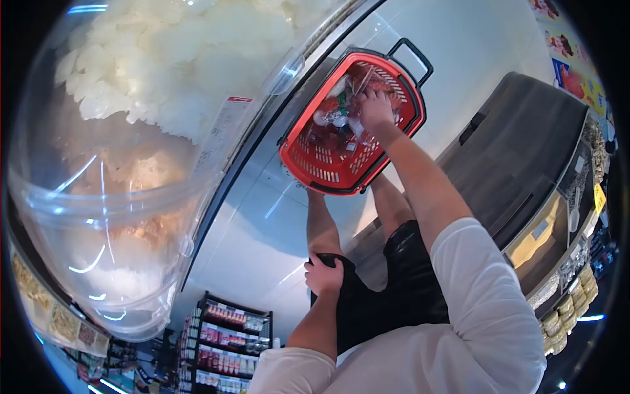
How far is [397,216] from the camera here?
62.7cm

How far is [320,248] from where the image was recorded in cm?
65.0

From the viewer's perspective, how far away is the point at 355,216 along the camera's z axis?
1256mm

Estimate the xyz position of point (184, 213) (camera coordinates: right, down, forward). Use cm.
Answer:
(-25.4, 2.6, 33.8)

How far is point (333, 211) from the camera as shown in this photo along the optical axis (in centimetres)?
118.6

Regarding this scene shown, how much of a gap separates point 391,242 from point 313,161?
0.42m

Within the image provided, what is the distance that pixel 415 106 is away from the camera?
52.4 centimetres

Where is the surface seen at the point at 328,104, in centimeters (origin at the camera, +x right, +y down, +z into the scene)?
(4.7, -32.2, 62.5)

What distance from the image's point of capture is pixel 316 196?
0.91 meters

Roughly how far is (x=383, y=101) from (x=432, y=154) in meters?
0.74

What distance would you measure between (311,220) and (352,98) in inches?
19.64

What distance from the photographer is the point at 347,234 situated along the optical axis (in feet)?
4.27

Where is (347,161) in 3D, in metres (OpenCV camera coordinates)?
(0.132, -0.158, 0.794)

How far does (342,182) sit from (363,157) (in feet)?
0.40

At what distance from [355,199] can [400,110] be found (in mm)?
647

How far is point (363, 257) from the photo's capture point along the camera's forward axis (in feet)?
3.96

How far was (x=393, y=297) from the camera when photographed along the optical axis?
19.49 inches

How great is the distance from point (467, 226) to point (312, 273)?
0.47m
